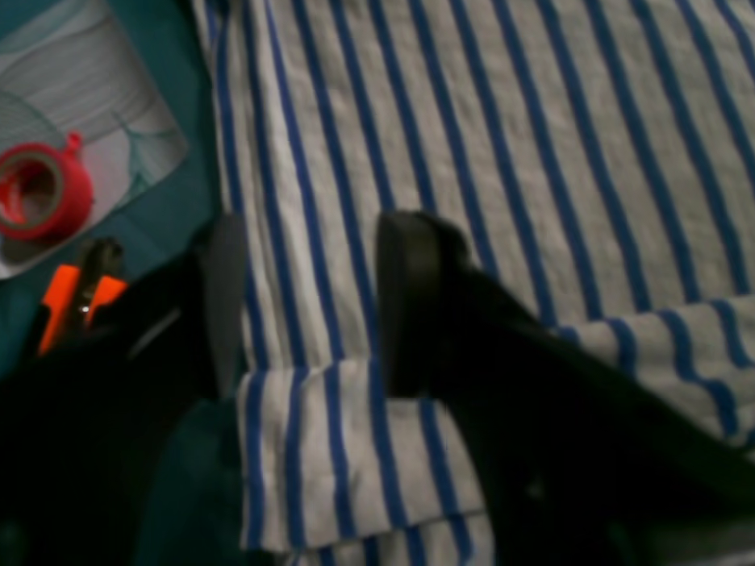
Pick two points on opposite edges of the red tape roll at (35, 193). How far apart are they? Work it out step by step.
Real span: about 4.8 cm
Edge pixels: (25, 143), (47, 239)
Span in the image = sqrt((47 - 25)^2 + (239 - 143)^2) = 98 px
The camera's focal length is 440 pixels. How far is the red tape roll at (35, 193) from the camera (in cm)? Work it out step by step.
Depth = focal length * real span / span in the image = 440 * 4.8 / 98 = 21.6 cm
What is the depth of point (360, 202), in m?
0.192
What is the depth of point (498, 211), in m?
0.183
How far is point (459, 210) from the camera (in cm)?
18.5
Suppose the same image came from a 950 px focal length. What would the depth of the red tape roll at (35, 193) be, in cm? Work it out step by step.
Depth = focal length * real span / span in the image = 950 * 4.8 / 98 = 46.5 cm
